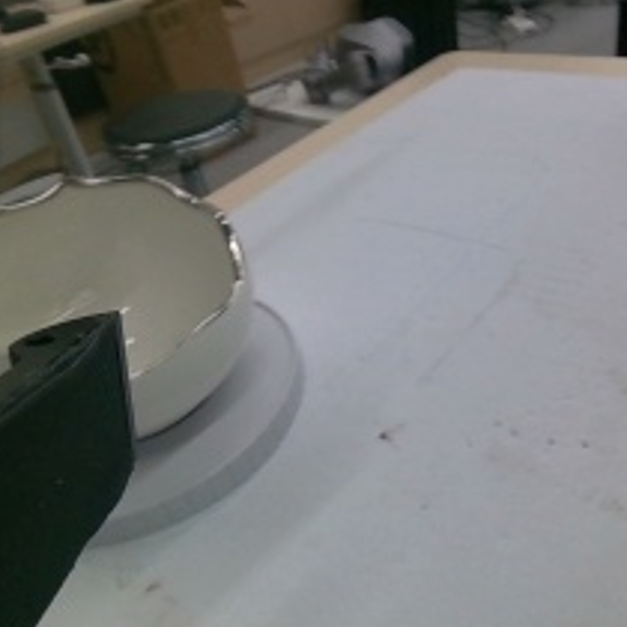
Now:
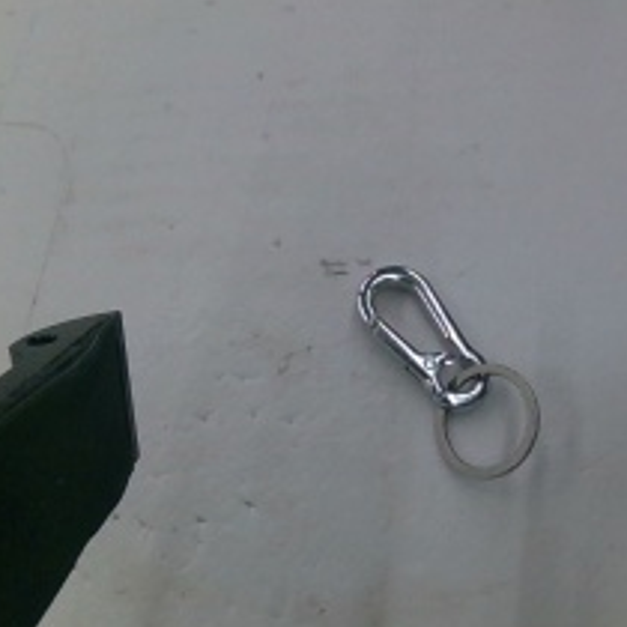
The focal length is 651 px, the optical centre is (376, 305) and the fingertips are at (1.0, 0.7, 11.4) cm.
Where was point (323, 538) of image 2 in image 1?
out of view
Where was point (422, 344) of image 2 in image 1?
out of view
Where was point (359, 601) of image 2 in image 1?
out of view
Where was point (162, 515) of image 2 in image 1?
[528, 432]
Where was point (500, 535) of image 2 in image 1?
out of view
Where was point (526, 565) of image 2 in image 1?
out of view
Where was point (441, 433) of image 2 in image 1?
out of view
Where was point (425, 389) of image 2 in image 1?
out of view
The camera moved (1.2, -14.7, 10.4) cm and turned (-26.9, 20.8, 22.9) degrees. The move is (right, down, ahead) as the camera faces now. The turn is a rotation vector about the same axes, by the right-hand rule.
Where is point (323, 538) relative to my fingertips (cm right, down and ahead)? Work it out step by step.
Match in image 1: out of view, so can't triangulate
Depth ≈ 17.4 cm
Right of the camera = (x - centre x) × depth / focal length = (323 - 376) × 17.4 / 651 = -1.4 cm
Down from the camera = (y - centre y) × depth / focal length = (538 - 305) × 17.4 / 651 = 6.2 cm
Offset = (right, down, depth) - fingertips = (-1.4, 6.2, 17.4) - (1.0, 0.7, 11.4) = (-2.4, 5.5, 6.0) cm
Between the fingers? no
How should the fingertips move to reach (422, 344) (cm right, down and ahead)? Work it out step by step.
Match in image 1: out of view, so can't triangulate
Depth ≈ 19.2 cm
Right of the camera = (x - centre x) × depth / focal length = (422 - 376) × 19.2 / 651 = 1.4 cm
Down from the camera = (y - centre y) × depth / focal length = (344 - 305) × 19.2 / 651 = 1.2 cm
Offset = (right, down, depth) - fingertips = (1.4, 1.2, 19.2) - (1.0, 0.7, 11.4) = (0.4, 0.5, 7.8) cm
Between the fingers? no
